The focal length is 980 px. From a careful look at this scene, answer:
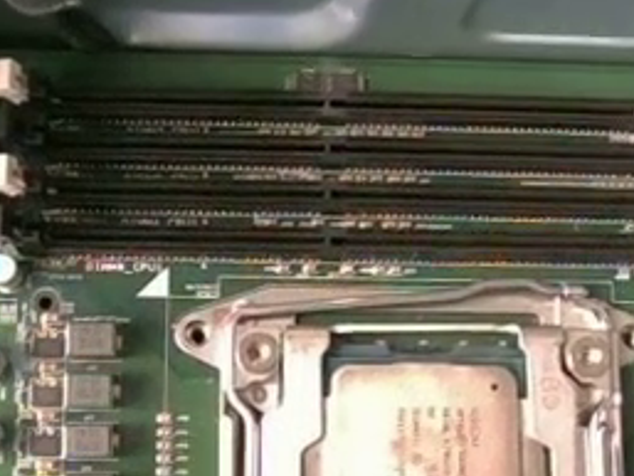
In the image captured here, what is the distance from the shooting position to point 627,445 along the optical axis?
0.693 feet

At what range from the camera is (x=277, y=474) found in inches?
7.76

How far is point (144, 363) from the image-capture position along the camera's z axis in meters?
0.206

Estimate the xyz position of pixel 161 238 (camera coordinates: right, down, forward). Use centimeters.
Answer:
(-3.4, 0.0, 21.0)

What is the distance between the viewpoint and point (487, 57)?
0.229 m

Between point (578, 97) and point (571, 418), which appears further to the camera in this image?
point (578, 97)

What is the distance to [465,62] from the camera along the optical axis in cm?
22.7

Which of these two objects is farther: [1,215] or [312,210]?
[312,210]

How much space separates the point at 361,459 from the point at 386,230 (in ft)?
0.165

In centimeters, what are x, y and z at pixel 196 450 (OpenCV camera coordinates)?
(-2.5, 4.5, 20.2)

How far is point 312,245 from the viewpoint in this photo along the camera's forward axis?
21.2 centimetres

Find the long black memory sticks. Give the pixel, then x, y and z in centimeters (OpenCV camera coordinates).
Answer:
[349, 156], at (0.7, -1.7, 21.6)

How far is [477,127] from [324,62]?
0.037 m

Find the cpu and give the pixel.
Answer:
(423,469)

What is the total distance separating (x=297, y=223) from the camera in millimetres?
214

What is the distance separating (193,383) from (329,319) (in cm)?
3.2

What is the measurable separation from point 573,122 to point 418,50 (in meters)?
0.038

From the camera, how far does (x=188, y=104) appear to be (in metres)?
0.216
